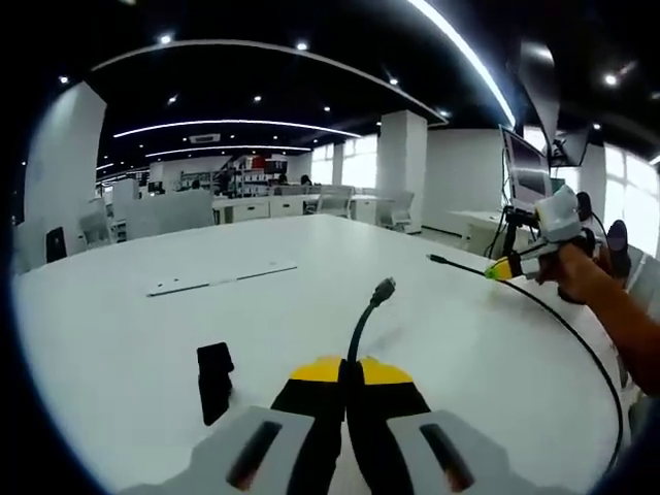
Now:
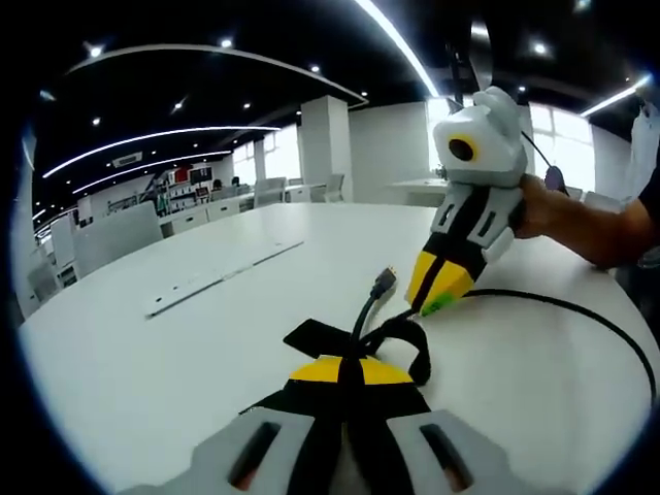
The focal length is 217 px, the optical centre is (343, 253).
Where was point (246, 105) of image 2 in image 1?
[326, 108]
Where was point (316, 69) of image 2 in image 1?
[394, 83]
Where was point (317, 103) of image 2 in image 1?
[396, 117]
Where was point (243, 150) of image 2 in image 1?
[323, 150]
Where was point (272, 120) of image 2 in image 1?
[351, 126]
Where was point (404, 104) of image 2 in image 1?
[484, 130]
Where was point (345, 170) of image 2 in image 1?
[417, 189]
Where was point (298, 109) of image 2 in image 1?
[378, 120]
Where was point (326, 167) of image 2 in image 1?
[399, 182]
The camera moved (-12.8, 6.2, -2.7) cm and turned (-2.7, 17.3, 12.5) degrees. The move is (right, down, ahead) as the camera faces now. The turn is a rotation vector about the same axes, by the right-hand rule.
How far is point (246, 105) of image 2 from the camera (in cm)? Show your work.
In image 1: (326, 108)
Lens distortion: too large to triangulate
Estimated depth: about 342.9 cm
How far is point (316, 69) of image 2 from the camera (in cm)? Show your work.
In image 1: (394, 83)
Lens distortion: too large to triangulate
Estimated depth: about 241.6 cm
